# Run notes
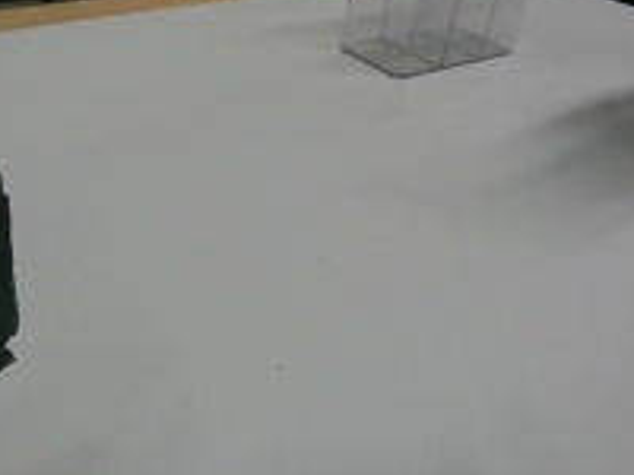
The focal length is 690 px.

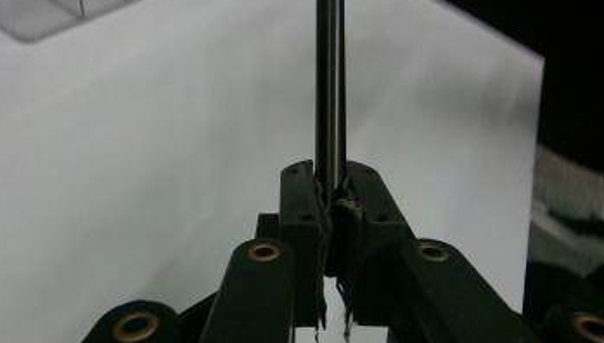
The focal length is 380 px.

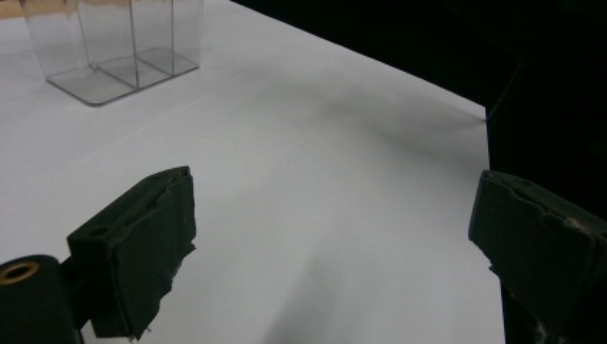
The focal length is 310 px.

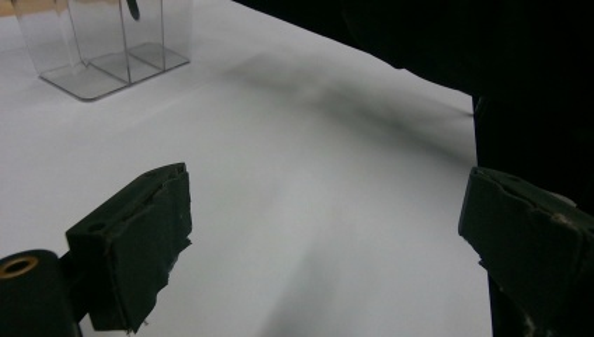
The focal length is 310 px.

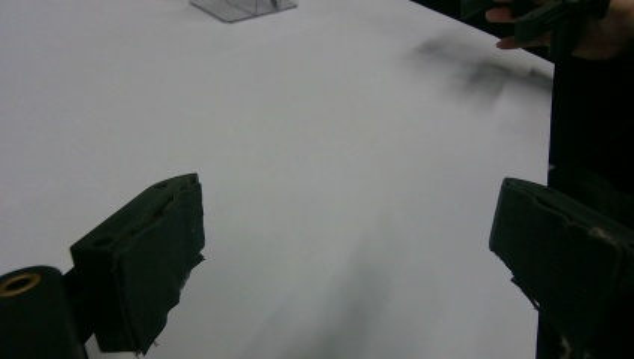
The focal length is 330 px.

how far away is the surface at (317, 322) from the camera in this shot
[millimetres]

About 142 millimeters.

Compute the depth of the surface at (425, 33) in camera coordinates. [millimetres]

About 458 millimeters.

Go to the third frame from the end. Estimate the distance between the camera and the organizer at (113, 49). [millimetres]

About 239 millimeters.

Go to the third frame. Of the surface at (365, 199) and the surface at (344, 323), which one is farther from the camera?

The surface at (365, 199).

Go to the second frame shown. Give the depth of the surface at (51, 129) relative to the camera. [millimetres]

About 194 millimeters.

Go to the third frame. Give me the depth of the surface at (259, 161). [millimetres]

About 250 millimeters.

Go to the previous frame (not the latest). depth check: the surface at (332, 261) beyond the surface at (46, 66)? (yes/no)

No.

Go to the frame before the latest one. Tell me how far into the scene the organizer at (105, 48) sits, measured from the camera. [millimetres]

About 241 millimeters.

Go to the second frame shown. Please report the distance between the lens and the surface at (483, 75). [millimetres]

About 371 millimeters.

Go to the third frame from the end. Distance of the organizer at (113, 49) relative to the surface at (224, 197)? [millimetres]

About 148 millimeters.

